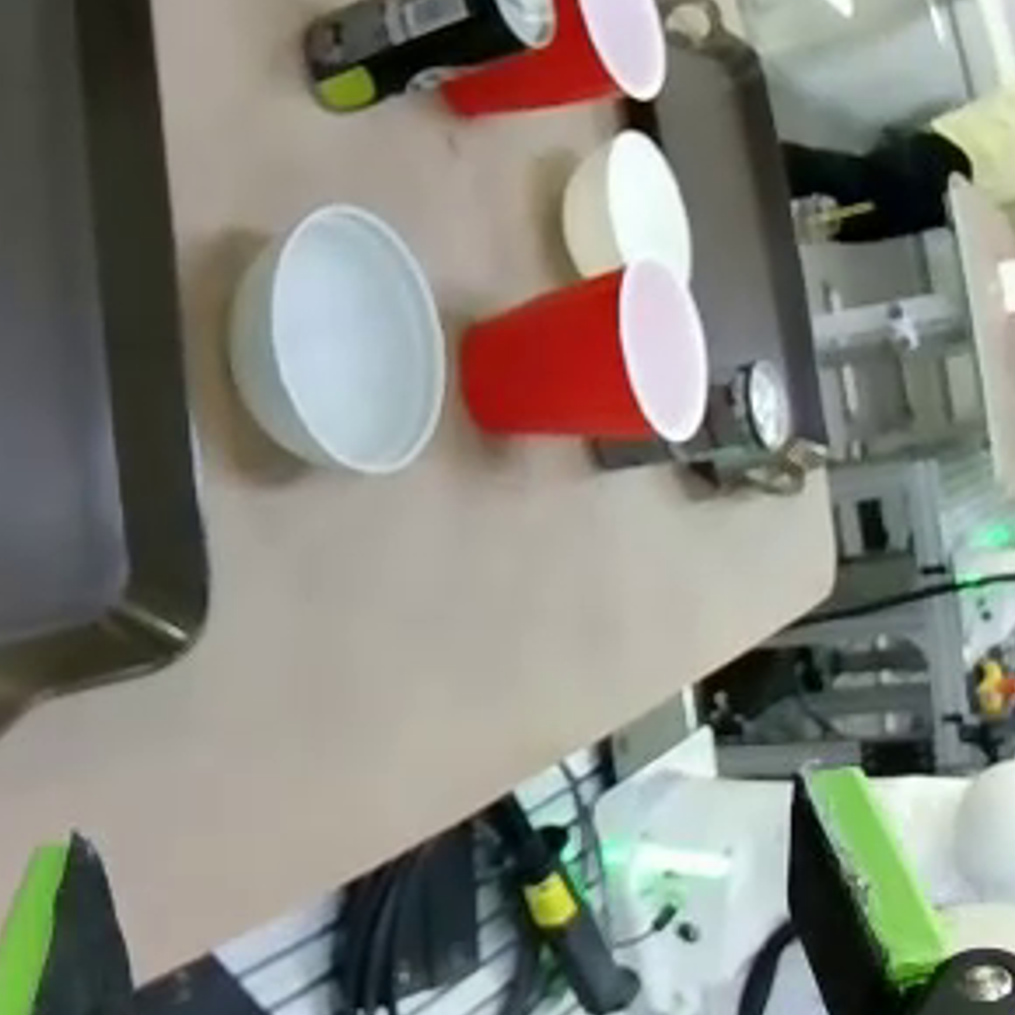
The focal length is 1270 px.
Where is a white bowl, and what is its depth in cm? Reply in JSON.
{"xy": [334, 320], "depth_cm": 59.3}
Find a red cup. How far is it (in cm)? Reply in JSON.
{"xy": [596, 362], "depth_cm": 64.0}
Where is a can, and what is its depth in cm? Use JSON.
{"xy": [474, 12], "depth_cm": 57.9}
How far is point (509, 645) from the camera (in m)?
0.71
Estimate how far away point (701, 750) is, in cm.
116.3
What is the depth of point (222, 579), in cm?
53.9
